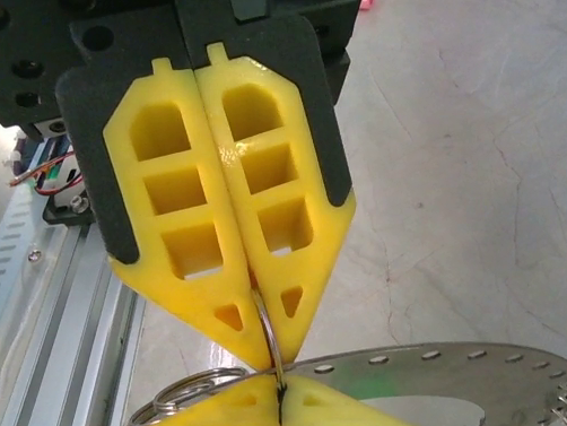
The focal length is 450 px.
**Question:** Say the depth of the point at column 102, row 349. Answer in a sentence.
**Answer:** From where the picture was taken, the point at column 102, row 349 is about 266mm away.

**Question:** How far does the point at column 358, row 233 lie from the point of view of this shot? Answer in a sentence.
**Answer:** The z-distance from the camera to the point at column 358, row 233 is 272mm.

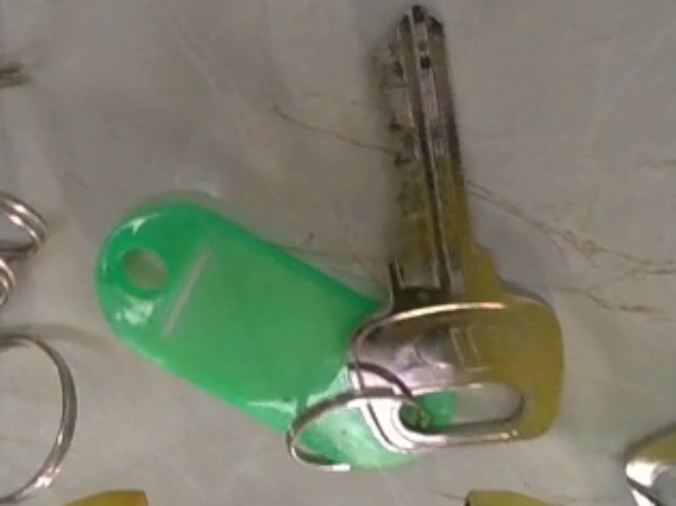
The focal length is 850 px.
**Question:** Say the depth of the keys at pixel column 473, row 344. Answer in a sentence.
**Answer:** From where the picture was taken, the keys at pixel column 473, row 344 is about 102mm away.

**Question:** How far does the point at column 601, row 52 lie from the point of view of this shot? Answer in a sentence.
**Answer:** The z-distance from the camera to the point at column 601, row 52 is 87mm.

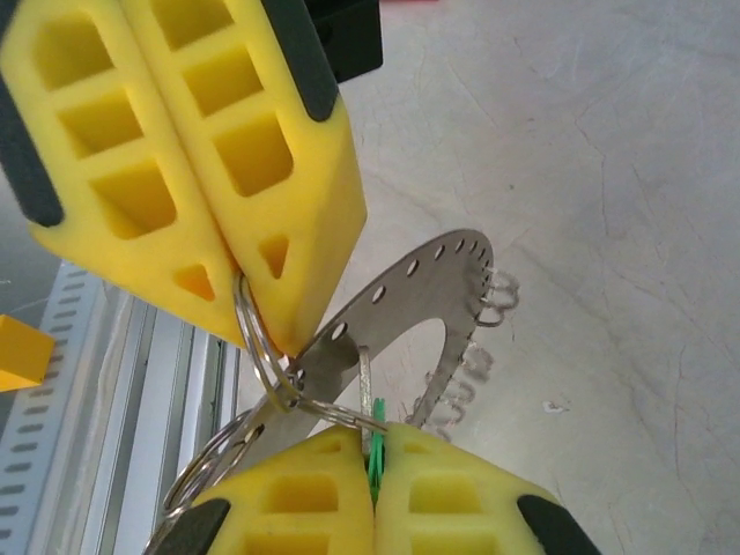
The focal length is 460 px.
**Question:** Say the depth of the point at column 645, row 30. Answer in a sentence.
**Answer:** From where the picture was taken, the point at column 645, row 30 is about 327mm away.

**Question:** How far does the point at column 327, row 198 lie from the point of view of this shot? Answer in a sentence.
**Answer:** The z-distance from the camera to the point at column 327, row 198 is 67mm.

